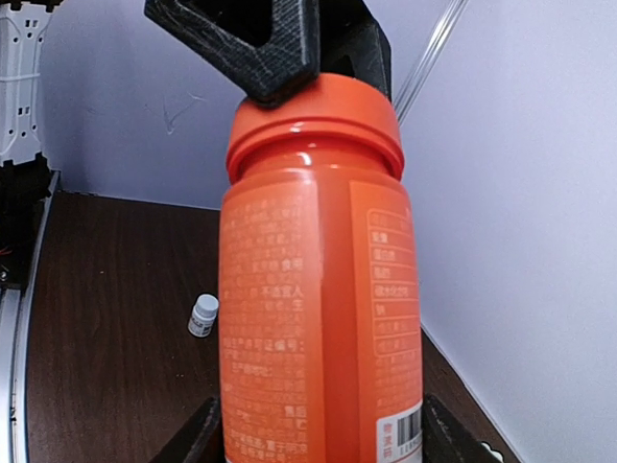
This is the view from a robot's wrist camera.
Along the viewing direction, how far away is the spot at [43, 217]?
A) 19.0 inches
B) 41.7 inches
A)

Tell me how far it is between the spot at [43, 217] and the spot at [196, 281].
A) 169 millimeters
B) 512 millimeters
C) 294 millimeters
C)

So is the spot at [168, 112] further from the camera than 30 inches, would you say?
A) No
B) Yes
A)

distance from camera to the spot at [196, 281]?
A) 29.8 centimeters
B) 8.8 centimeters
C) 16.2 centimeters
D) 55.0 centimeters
D)

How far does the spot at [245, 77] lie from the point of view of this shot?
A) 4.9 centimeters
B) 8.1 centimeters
B)

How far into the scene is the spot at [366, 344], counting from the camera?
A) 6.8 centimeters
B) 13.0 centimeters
A)

